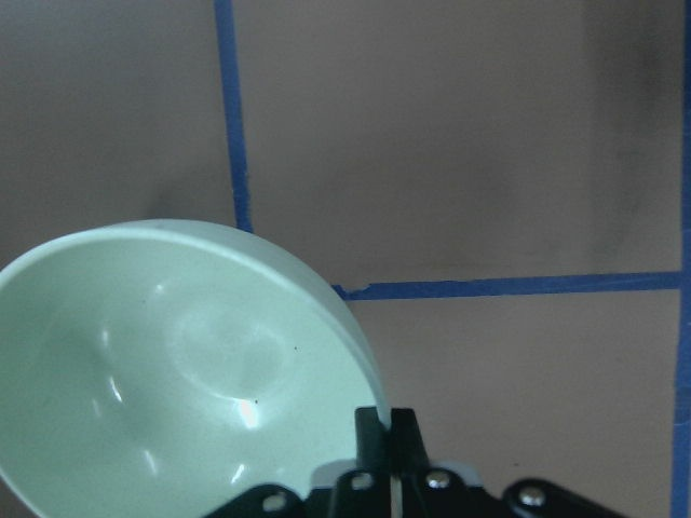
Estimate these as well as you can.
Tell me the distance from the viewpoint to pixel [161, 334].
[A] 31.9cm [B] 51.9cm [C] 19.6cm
C
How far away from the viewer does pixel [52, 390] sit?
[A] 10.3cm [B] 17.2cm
B
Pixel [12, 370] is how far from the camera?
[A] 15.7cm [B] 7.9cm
A
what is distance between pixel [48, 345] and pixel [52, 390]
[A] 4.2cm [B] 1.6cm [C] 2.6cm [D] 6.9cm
B
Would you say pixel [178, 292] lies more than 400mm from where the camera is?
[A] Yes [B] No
B
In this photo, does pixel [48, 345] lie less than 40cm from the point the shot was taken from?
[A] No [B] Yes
B
